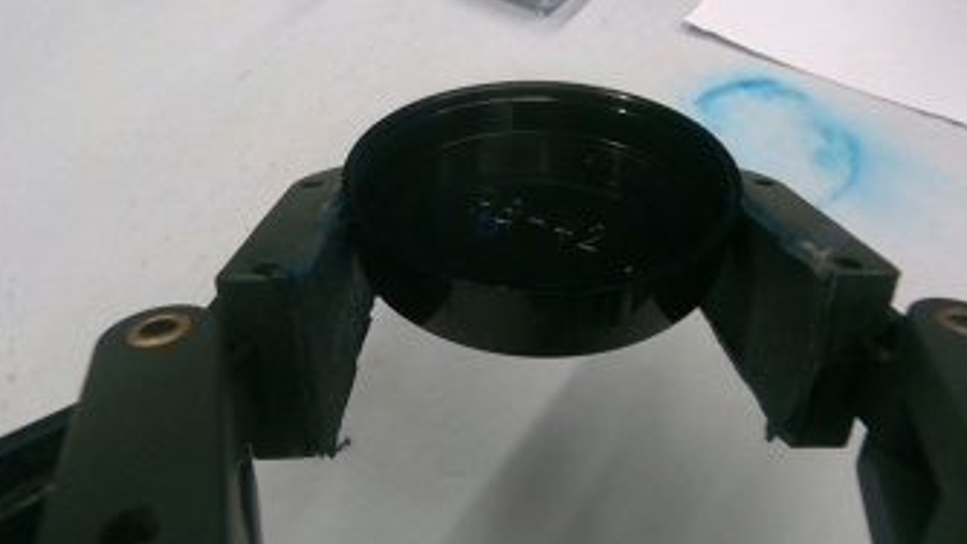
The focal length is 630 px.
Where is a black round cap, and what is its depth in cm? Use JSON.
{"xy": [542, 218], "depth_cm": 9.4}
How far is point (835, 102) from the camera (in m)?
0.18
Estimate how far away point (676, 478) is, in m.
0.13
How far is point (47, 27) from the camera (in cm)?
24.2
